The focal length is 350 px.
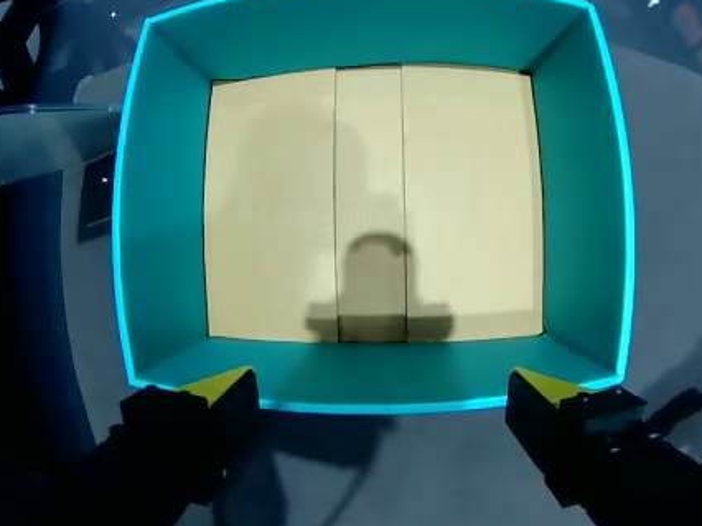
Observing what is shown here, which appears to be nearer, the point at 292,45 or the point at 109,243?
the point at 292,45

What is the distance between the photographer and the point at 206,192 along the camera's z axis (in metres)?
0.35

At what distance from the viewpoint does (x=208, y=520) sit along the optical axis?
38.4cm

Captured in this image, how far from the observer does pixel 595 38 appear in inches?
6.78

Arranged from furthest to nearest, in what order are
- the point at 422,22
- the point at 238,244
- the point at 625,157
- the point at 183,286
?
the point at 238,244
the point at 183,286
the point at 422,22
the point at 625,157

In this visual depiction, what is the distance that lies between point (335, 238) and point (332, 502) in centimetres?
32.0

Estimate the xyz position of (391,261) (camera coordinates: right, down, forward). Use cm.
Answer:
(3.8, -0.2, 33.3)

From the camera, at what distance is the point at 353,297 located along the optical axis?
339mm

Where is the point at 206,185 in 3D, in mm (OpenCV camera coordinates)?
(-157, -81, 348)

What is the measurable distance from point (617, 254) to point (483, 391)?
0.14 metres

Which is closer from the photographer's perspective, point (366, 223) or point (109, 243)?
point (366, 223)

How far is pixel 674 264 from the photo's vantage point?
0.981 feet

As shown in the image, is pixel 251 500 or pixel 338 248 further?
pixel 251 500

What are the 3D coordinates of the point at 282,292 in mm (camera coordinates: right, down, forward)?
(-69, 30, 346)

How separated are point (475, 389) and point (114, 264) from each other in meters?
0.27

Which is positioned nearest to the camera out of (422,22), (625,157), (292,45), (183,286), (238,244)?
(625,157)

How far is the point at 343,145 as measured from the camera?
0.33m

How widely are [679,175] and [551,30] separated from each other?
0.28 meters

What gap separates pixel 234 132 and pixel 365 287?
0.21 meters

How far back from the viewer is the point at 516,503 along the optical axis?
0.34 m

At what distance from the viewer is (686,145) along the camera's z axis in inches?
11.23

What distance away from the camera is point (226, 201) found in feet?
1.14

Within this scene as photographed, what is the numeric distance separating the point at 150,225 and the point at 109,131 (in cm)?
21.5
